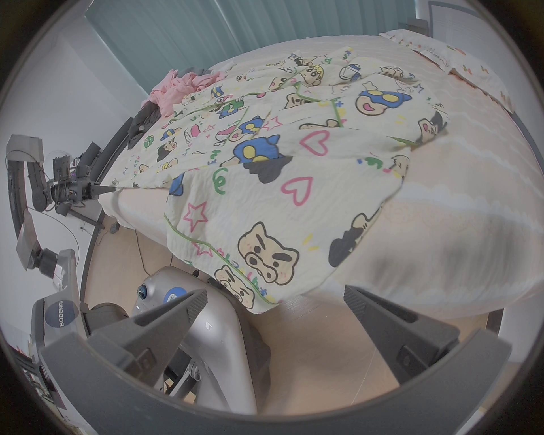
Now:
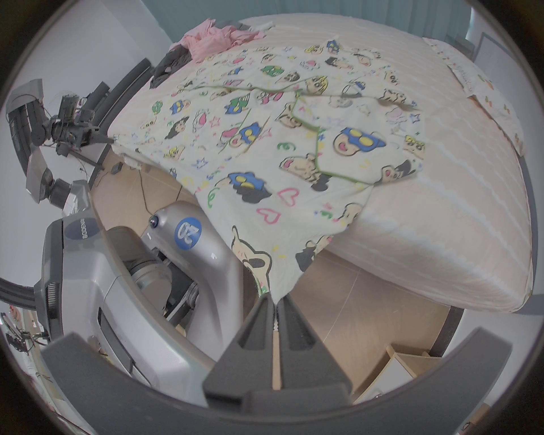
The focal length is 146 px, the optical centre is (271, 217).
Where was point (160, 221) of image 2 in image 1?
[149, 290]
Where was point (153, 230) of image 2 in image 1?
[143, 301]
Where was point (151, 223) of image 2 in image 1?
[140, 293]
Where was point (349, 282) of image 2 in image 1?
hidden
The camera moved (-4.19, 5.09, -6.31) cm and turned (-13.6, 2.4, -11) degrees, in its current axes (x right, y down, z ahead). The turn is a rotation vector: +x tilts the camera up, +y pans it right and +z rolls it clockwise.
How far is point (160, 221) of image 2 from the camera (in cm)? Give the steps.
Match in image 1: (149, 290)
Lens distortion: too large to triangulate
Depth ≈ 39.7 cm
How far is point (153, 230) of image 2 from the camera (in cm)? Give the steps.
Match in image 1: (143, 301)
Lens distortion: too large to triangulate
Depth ≈ 39.8 cm
